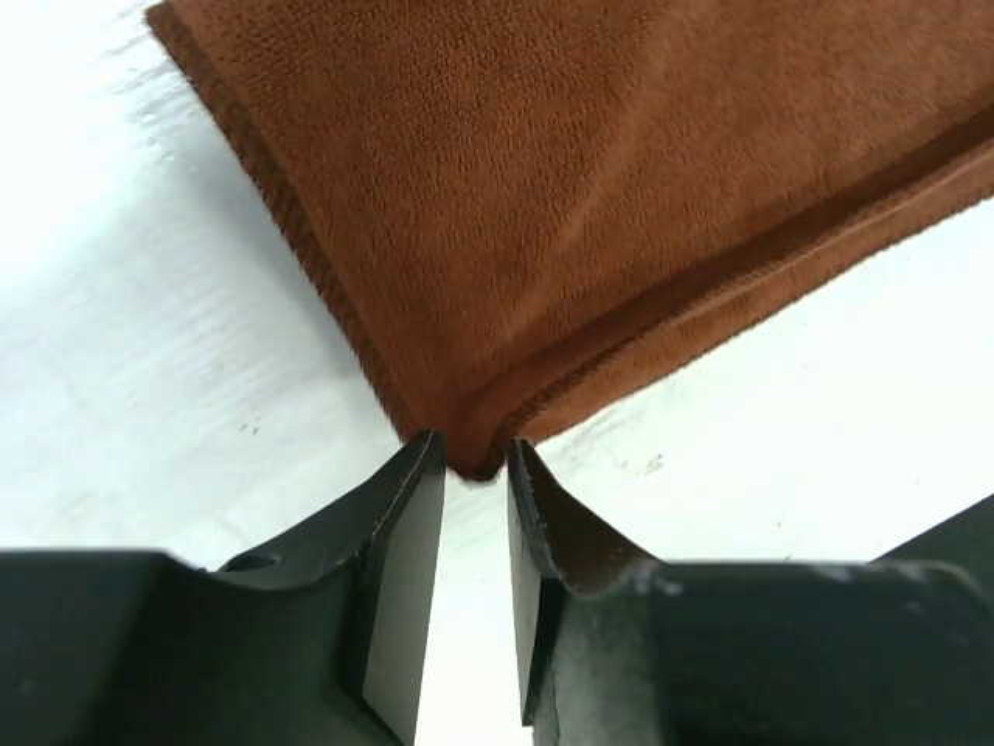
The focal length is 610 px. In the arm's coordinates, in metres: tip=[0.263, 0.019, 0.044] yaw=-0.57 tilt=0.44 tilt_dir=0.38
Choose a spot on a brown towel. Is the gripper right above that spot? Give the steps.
Brown towel: at (539, 201)
Going straight down, the gripper lands at: (450, 390)
Error right in the picture ≈ 0.024 m
Error up in the picture ≈ 0.051 m
Picture right, in the arm's axes = (cos(yaw), sin(yaw)) = (cos(-0.57), sin(-0.57)) = (0.842, -0.540)
Picture up, in the arm's axes = (-sin(yaw), cos(yaw)) = (0.540, 0.842)
Move = error right × picture right + error up × picture up = 0.024 × (0.842, -0.540) + 0.051 × (0.540, 0.842) = (0.048, 0.030) m
Goal = tip + move = (0.263, 0.019) + (0.048, 0.030) = (0.311, 0.049) m
Distance to move = √(0.048² + 0.030²) = 0.057 m
Lined up (within 0.02 m)? 0.057 ≥ 0.02, so no
